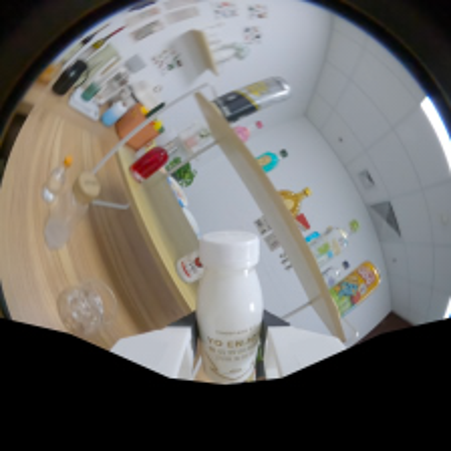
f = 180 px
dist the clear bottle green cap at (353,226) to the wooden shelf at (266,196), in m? The distance of the clear bottle green cap at (353,226) from the wooden shelf at (266,196) is about 0.141m.
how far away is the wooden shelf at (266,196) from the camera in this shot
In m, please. From the viewpoint of this photo, the wooden shelf at (266,196) is 0.223m away.
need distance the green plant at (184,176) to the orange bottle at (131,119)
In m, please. The real-world distance between the green plant at (184,176) and the orange bottle at (131,119) is approximately 0.843m.
